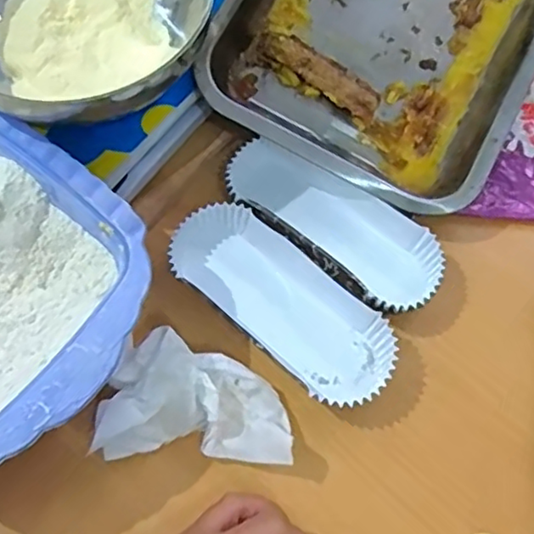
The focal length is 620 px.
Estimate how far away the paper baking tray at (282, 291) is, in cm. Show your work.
Endpoints: (188, 216), (383, 388)
True span: about 15.9 cm
Apparent span = sqrt((383 - 188)^2 + (388 - 216)^2) = 260 px
Distance = focal length * true span / apparent span = 620 * 15.9 / 260 = 37.9 cm
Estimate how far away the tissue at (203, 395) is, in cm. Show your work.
Endpoints: (94, 422), (290, 422)
True span: about 10.7 cm
Apparent span = 290 - 94 = 196 px
Distance = focal length * true span / apparent span = 620 * 10.7 / 196 = 33.8 cm
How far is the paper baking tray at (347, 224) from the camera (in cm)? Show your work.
Endpoints: (232, 156), (436, 291)
True span: about 15.7 cm
Apparent span = sqrt((436 - 232)^2 + (291 - 156)^2) = 245 px
Distance = focal length * true span / apparent span = 620 * 15.7 / 245 = 39.7 cm
